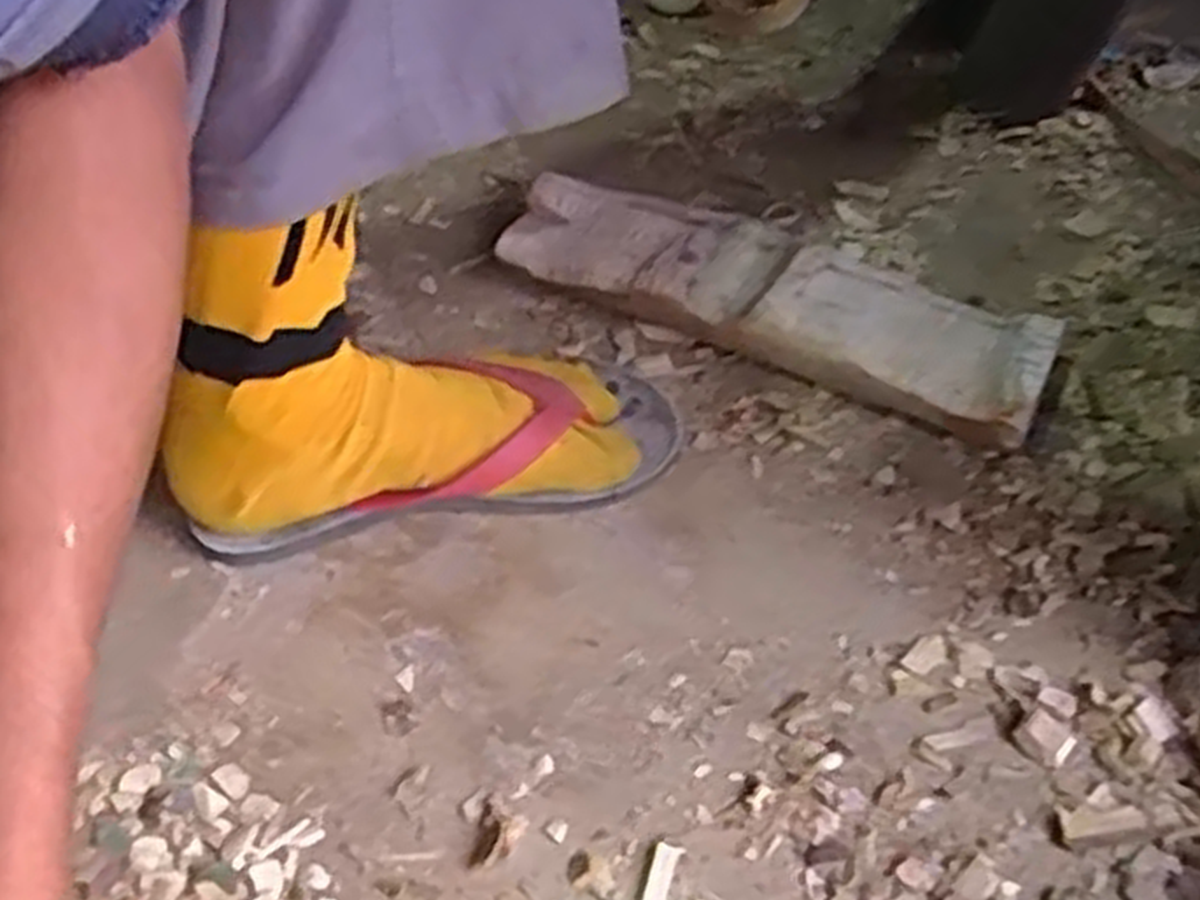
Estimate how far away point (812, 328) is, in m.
0.606
